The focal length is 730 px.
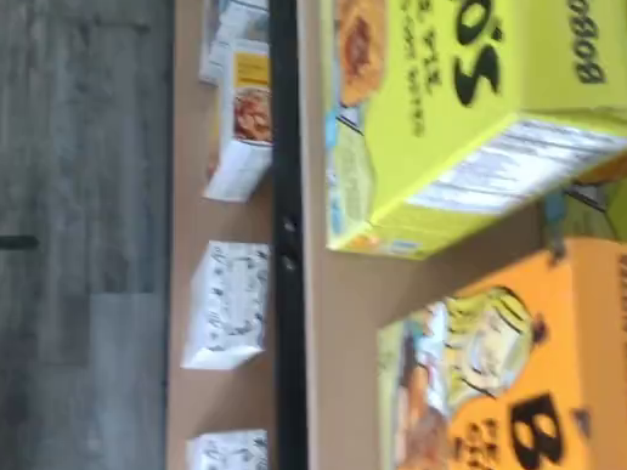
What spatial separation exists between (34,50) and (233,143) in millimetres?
440

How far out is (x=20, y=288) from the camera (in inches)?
38.86

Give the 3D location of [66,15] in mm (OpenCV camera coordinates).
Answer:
(-369, -328, 1131)

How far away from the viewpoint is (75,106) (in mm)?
1089

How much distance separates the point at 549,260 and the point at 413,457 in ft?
0.355

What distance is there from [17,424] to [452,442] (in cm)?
82.6

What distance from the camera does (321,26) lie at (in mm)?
358

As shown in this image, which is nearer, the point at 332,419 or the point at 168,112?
the point at 332,419

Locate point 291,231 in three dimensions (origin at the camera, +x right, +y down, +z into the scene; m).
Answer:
(-0.011, -0.002, 0.356)

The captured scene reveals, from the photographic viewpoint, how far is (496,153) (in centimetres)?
22.9

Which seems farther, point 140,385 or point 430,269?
point 140,385

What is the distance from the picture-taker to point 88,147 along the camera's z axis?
1.073 m

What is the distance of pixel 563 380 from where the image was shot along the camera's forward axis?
0.621 ft

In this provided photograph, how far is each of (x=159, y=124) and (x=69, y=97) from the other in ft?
0.427

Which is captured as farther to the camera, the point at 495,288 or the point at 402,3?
the point at 402,3

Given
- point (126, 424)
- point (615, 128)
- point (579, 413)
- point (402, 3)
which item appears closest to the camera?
point (579, 413)

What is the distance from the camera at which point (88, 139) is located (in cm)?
107.7

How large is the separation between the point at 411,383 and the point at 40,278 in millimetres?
821

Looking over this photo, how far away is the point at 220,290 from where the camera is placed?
78.6cm

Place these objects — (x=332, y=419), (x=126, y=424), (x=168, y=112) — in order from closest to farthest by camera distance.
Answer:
(x=332, y=419) < (x=126, y=424) < (x=168, y=112)

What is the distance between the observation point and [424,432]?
26.5 centimetres

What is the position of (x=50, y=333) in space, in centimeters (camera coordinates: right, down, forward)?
(-34.7, 13.0, 97.9)

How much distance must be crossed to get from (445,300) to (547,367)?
0.072 metres
